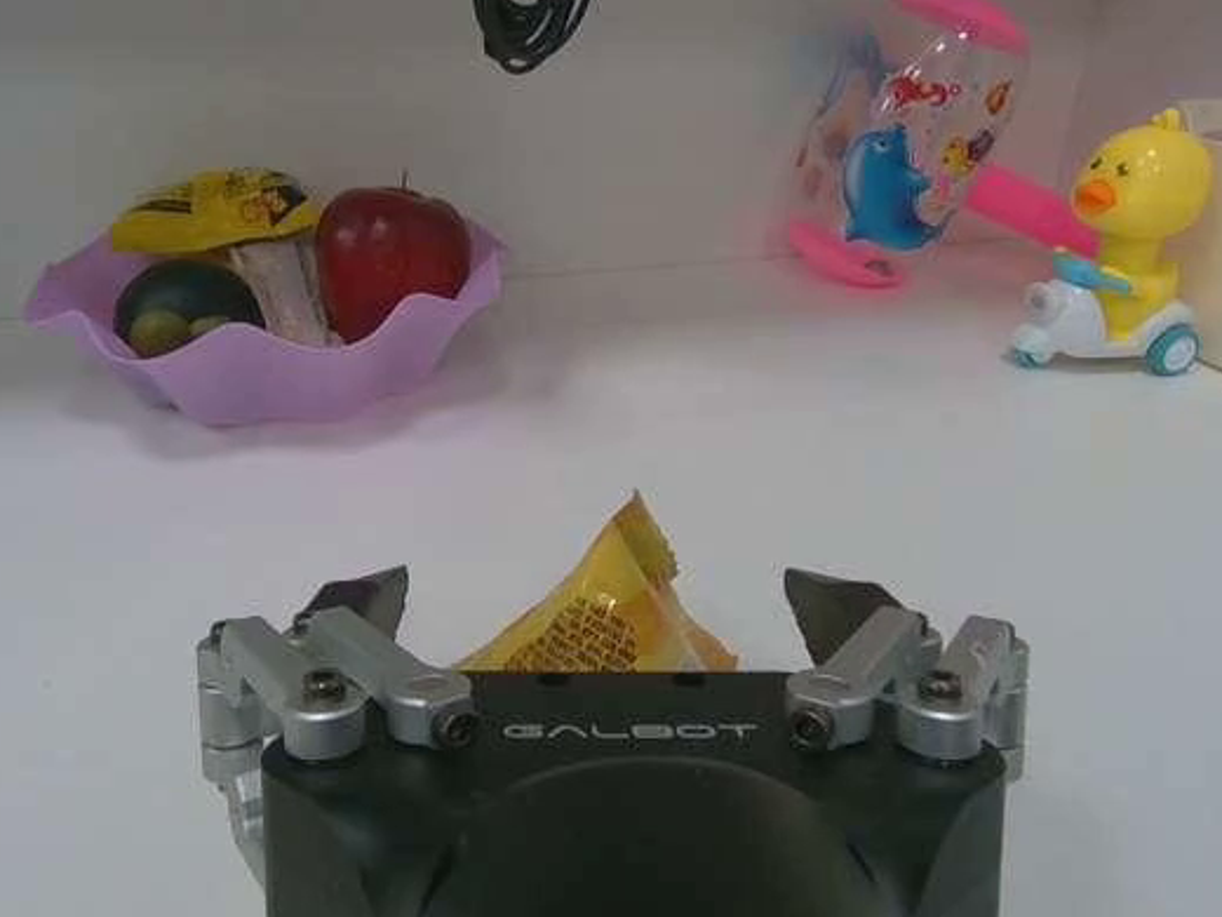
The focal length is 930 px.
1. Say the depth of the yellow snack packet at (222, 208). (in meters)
0.432m
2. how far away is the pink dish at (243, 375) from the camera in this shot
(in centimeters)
35.8cm
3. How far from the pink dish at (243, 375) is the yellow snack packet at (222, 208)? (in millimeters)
114mm
